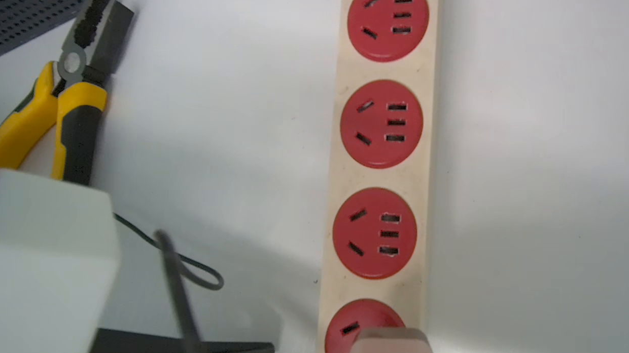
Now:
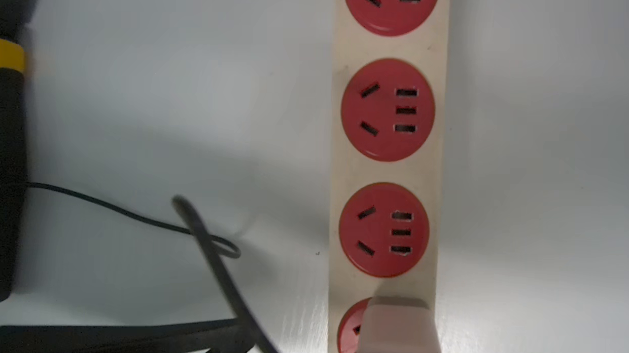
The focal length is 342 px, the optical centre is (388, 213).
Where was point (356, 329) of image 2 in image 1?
[344, 331]
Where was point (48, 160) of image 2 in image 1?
[108, 179]
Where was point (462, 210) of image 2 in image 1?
[459, 227]
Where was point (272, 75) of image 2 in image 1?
[291, 106]
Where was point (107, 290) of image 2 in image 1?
[134, 295]
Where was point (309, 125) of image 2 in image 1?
[320, 147]
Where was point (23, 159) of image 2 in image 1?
[89, 178]
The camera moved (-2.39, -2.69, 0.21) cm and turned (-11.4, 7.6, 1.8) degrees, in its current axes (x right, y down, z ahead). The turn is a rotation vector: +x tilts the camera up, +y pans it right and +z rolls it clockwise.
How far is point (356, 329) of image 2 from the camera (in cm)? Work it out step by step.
Match in image 1: (344, 331)
Lens distortion: small, but non-square pixels can throw off triangulation
Estimated depth ~ 14.7 cm
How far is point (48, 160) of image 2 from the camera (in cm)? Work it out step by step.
Match in image 1: (108, 179)
Lens distortion: small
With the camera's turn undone = (108, 179) rotated by (11.4, -7.6, -1.8) degrees = (5, 110)
Parallax in y = 110 - 160 = -50 px
Pixels from centre = 110 - 213 = -103 px
Depth = (focal length * move down - pixels from centre * move ahead) / parallax = (342 * (-2.69) - (-103) * 0.21) / (-50) = (-919.98 - (-21.63)) / (-50) = -898.35 / (-50) = 18.0 cm
